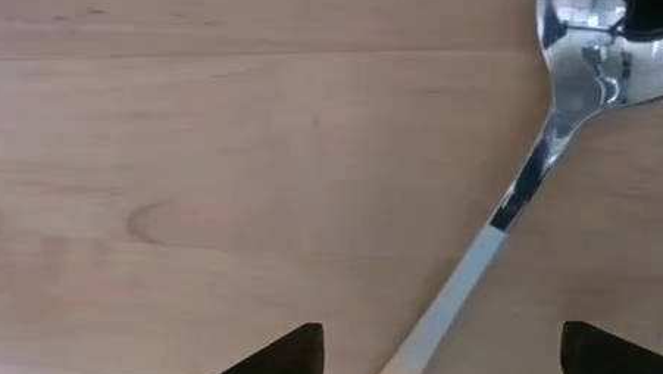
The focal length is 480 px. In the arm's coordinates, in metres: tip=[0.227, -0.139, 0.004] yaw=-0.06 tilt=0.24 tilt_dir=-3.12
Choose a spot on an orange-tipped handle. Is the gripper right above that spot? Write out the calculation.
Orange-tipped handle: pixel (502, 233)
Where the gripper would land: (448, 314)
Gap right in the picture: about 0.012 m
Gap up in the picture: about 0.023 m
Picture right, in the arm's axes = (cos(yaw), sin(yaw)) = (cos(-0.06), sin(-0.06)) = (0.998, -0.060)
Picture up, in the arm's axes = (-sin(yaw), cos(yaw)) = (0.060, 0.998)
Move = gap right * picture right + gap up * picture up = 0.012 * (0.998, -0.060) + 0.023 * (0.060, 0.998) = (0.013, 0.022) m
Target = tip + move = (0.227, -0.139) + (0.013, 0.022) = (0.240, -0.117) m
Length of the move = sqrt(0.013^2 + 0.022^2) = 0.026 m
Lined up (within 0.02 m)? 0.026 >= 0.02, so no
